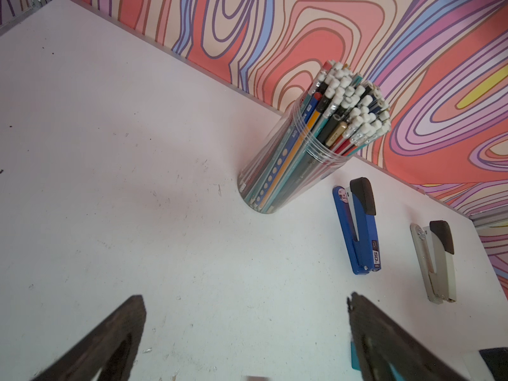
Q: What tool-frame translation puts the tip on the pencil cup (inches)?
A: 2.1 inches to the right, 0.3 inches up and 6.1 inches forward.
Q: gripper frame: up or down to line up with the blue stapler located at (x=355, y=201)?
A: Down.
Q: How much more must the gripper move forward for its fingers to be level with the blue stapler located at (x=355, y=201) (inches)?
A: 10.1 inches.
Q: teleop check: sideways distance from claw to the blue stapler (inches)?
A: 7.5 inches to the right.
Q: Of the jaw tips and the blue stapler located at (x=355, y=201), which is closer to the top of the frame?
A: The blue stapler located at (x=355, y=201).
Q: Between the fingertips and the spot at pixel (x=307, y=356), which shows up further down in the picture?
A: The spot at pixel (x=307, y=356).
